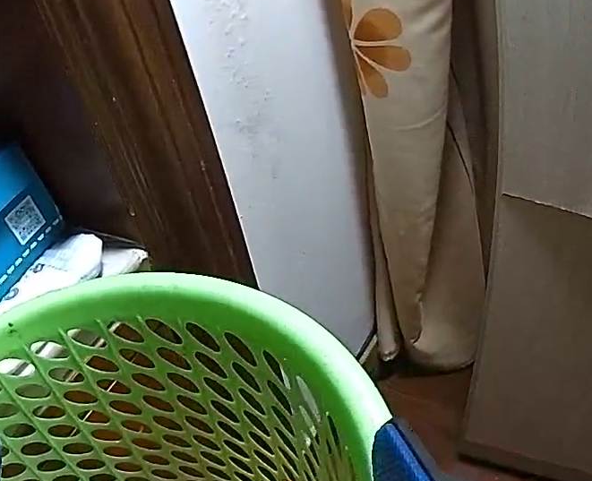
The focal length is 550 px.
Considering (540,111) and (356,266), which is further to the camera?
(356,266)

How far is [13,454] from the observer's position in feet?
0.94

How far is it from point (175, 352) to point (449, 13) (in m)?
0.43

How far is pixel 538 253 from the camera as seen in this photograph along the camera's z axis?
1.644ft

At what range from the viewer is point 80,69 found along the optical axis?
0.996 ft

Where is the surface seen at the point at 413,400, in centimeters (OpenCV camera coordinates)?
(21.2, 27.2, 92.1)

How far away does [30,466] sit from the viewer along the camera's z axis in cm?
29.7

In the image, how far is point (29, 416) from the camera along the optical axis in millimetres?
288

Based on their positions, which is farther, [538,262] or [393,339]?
[393,339]

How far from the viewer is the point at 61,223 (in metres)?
0.41

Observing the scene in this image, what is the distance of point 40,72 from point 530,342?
55.3 cm

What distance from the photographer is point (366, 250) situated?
81.5 centimetres

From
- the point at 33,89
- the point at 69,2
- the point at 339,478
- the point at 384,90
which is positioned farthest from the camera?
the point at 384,90

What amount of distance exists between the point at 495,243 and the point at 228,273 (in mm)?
268

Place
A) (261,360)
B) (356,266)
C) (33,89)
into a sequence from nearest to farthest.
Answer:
(261,360), (33,89), (356,266)

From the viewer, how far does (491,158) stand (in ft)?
2.41

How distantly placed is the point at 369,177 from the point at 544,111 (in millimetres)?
370

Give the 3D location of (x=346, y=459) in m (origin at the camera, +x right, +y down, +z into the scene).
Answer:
(0.023, 0.087, 0.211)

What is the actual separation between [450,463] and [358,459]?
2.397 feet

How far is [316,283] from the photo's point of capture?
0.69 metres

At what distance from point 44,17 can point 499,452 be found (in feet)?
2.60

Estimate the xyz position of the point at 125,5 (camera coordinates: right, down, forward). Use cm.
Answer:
(-9.8, -14.6, 30.6)
